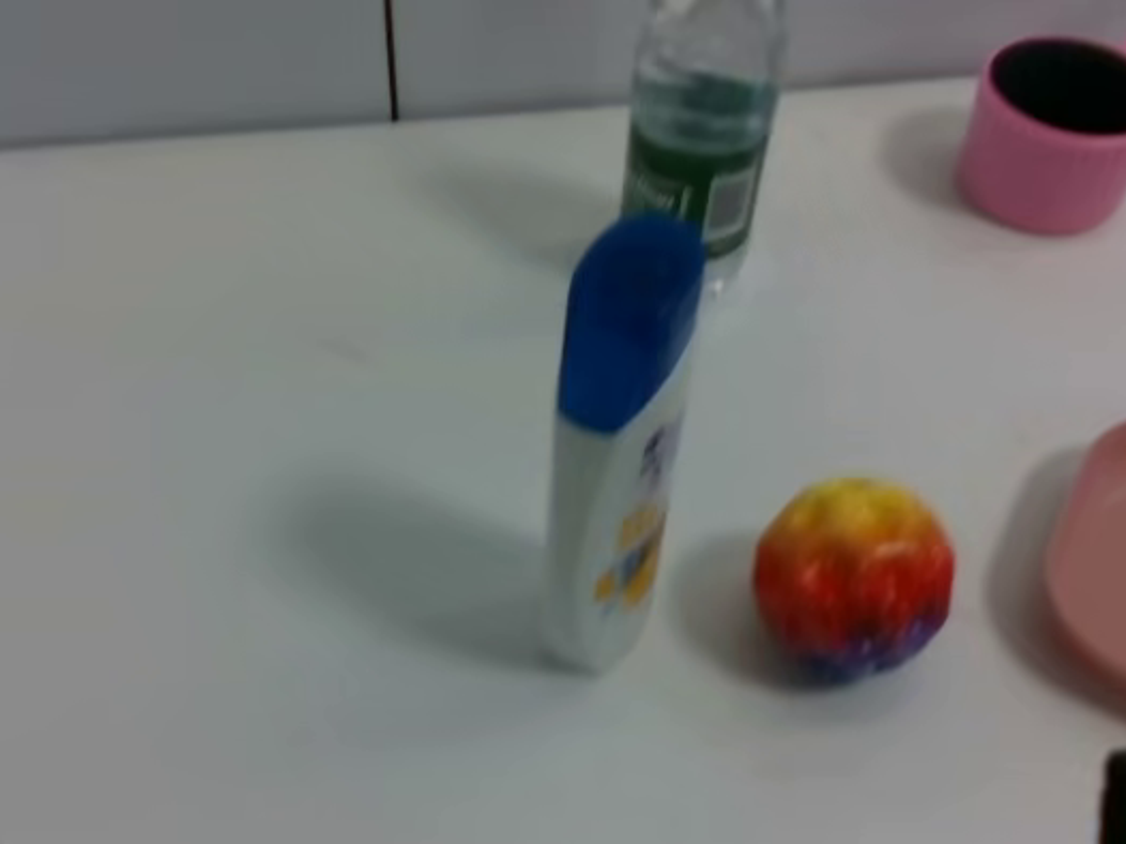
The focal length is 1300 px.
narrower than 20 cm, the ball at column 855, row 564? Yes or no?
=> yes
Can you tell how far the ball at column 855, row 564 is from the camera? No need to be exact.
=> 42 cm
